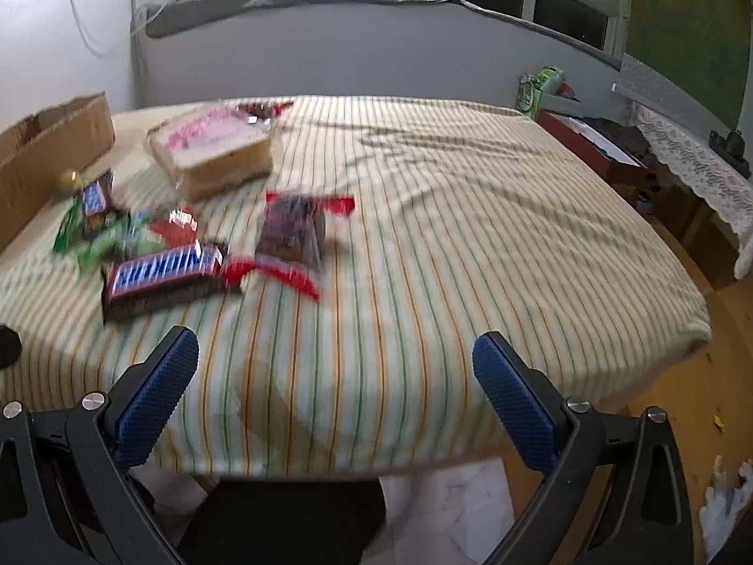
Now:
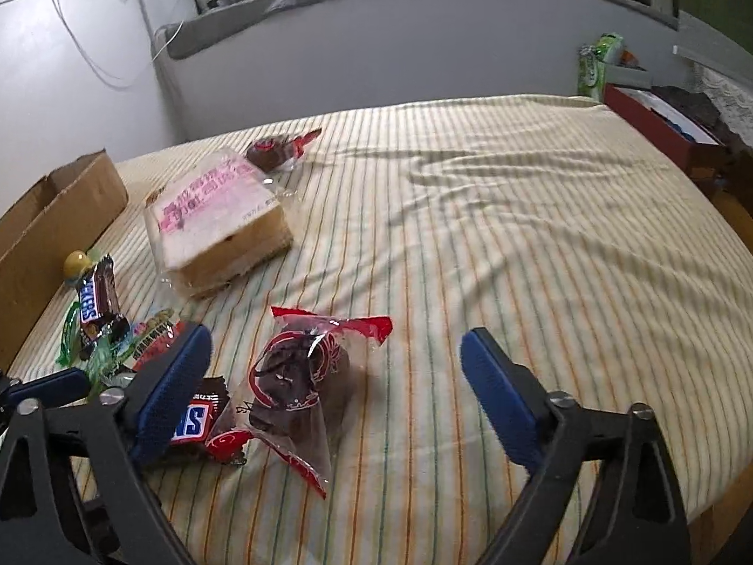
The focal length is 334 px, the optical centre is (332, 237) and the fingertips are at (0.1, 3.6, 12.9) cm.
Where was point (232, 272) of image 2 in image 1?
[228, 179]
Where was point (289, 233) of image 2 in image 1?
[271, 161]
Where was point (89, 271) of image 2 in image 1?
[84, 185]
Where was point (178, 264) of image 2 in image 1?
[189, 165]
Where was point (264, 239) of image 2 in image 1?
[254, 161]
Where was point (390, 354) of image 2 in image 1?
[351, 230]
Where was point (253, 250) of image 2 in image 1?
[246, 167]
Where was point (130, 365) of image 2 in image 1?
[146, 228]
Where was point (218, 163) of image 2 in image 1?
[218, 107]
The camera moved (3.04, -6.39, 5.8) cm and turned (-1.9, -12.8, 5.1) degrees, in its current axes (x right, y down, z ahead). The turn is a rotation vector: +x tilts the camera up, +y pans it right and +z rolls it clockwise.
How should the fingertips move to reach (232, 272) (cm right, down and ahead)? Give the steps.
Same point in image 1: (228, 179)
Lens distortion: small
With the camera's turn undone = (228, 179) rotated by (1.9, 12.8, -5.1) degrees = (300, 176)
Shift in y = 176 - 272 = -96 px
Pixels from centre = 176 - 237 = -61 px
Depth = (focal length * move down - pixels from centre * move ahead) / shift = (334 * (-6.39) - (-61) * 5.8) / (-96) = (-2134.26 - (-353.8)) / (-96) = -1780.46 / (-96) = 18.5 cm
Right of the camera ~ -5.7 cm
Down from the camera ~ 2.0 cm
From the fingertips = (right, down, depth) - fingertips = (-5.7, 2.0, 18.5) - (0.1, 3.6, 12.9) = (-5.8, -1.6, 5.6) cm
Would the fingertips close on that exact spot? no
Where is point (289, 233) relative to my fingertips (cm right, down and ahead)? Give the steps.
Same point in image 1: (271, 161)
Lens distortion: small
With the camera's turn undone = (271, 161) rotated by (1.9, 12.8, -5.1) degrees = (339, 153)
Shift in y = 153 - 233 = -80 px
Pixels from centre = 153 - 237 = -84 px
Depth = (focal length * move down - pixels from centre * move ahead) / shift = (334 * (-6.39) - (-84) * 5.8) / (-80) = (-2134.26 - (-487.2)) / (-80) = -1647.06 / (-80) = 20.6 cm
Right of the camera = (x - centre x) * depth / focal length = (289 - 332) * 20.6 / 334 = -2.7 cm
Down from the camera = (y - centre y) * depth / focal length = (233 - 237) * 20.6 / 334 = -0.2 cm
From the fingertips = (right, down, depth) - fingertips = (-2.7, -0.2, 20.6) - (0.1, 3.6, 12.9) = (-2.8, -3.8, 7.7) cm
Would the fingertips close on that exact spot? no
